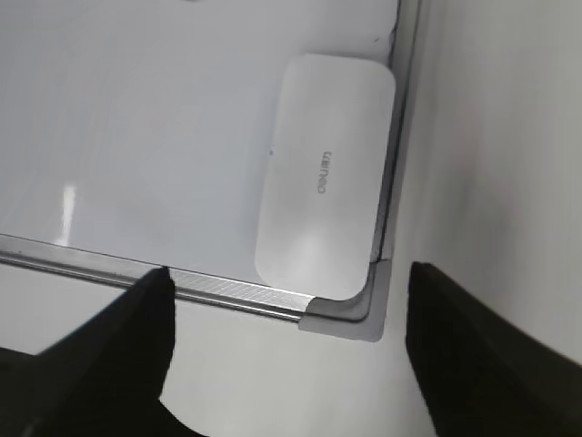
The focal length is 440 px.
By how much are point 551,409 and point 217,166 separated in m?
0.234

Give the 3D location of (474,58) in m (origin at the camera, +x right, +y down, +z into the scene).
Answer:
(0.106, -0.084, 0.264)

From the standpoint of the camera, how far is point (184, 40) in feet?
0.923

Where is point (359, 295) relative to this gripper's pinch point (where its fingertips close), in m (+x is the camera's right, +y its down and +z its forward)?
(0.039, 0.028, 0.134)

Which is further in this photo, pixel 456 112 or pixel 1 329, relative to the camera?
pixel 1 329

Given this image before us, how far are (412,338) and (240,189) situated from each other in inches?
6.87

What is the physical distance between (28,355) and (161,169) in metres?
0.152

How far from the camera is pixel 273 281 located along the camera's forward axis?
24.3 cm

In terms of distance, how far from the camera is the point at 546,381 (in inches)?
2.72

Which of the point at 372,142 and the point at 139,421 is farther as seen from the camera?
the point at 372,142

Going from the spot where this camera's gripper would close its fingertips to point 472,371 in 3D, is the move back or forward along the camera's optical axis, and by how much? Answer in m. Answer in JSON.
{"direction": "back", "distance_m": 0.037}

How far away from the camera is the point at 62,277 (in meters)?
0.290

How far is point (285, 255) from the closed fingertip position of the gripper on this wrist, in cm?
12.0

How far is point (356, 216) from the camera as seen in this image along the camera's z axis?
0.245m

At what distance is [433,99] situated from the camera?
0.266 metres

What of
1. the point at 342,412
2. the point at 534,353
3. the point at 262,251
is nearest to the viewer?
the point at 534,353

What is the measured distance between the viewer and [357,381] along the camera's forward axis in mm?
267

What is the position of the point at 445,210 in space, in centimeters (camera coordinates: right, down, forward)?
(8.9, 0.5, 26.2)

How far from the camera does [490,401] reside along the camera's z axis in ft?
0.251

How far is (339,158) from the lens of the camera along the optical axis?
0.820ft

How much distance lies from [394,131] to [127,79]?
17.0 centimetres

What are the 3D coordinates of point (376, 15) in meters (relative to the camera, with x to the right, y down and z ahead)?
(0.049, -0.109, 0.264)

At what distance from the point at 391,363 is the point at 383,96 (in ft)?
0.508

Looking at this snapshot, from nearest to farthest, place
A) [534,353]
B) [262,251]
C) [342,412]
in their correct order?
[534,353] → [262,251] → [342,412]

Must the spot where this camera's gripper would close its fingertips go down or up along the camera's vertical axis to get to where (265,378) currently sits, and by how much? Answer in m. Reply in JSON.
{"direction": "down", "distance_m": 0.082}

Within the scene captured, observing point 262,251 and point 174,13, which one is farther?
point 174,13
